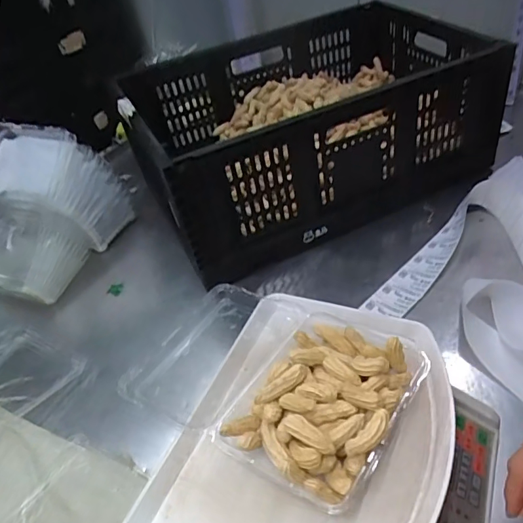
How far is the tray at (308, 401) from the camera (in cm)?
42.0
